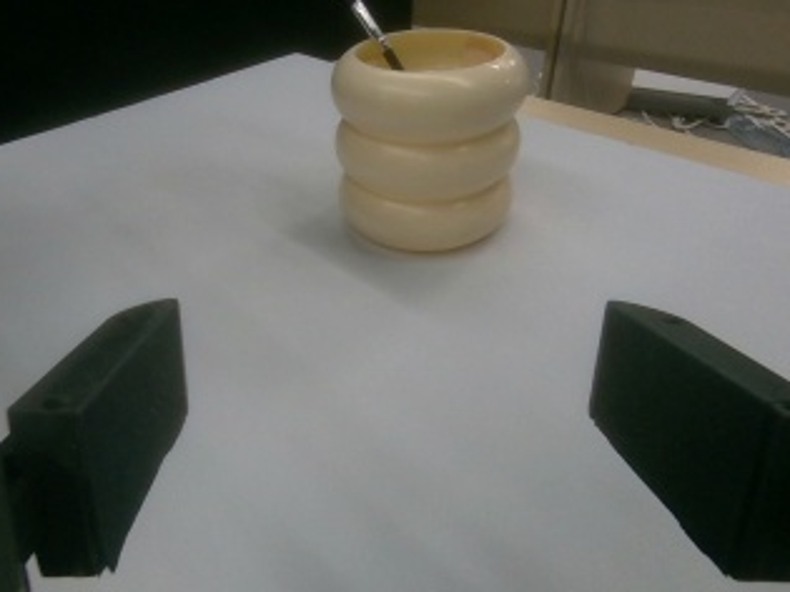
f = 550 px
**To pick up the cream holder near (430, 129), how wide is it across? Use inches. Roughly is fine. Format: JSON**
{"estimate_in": 4}

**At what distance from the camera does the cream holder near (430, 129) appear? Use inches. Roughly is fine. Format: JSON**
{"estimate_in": 10}

